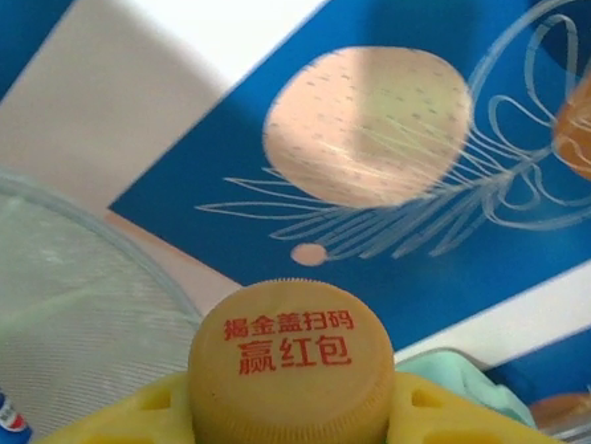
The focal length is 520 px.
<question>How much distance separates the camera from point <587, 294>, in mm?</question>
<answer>About 619 millimeters from the camera.</answer>
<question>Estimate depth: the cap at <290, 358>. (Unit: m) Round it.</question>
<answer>Depth: 0.08 meters.</answer>
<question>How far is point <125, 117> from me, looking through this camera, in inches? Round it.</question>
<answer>Close to 17 inches.</answer>
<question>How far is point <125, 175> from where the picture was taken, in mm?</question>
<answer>Around 466 millimeters.</answer>
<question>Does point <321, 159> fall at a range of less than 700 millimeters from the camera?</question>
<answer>yes</answer>
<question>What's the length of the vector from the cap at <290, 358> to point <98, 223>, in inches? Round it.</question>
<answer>About 8 inches.</answer>
